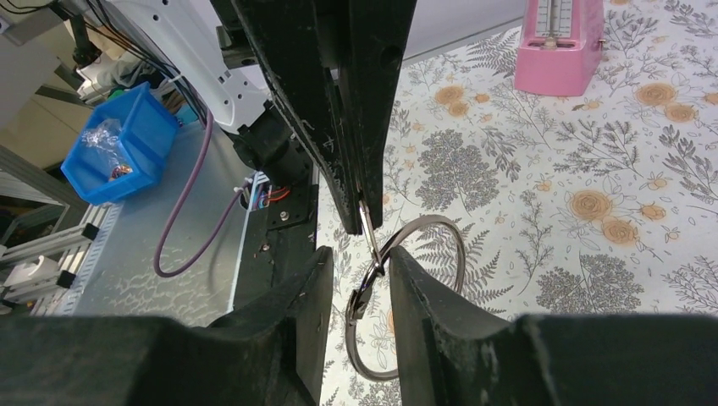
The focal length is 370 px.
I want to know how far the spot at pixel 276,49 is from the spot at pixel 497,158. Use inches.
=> 16.7
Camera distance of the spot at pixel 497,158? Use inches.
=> 18.9
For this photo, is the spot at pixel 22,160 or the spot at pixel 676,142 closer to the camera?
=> spot at pixel 676,142
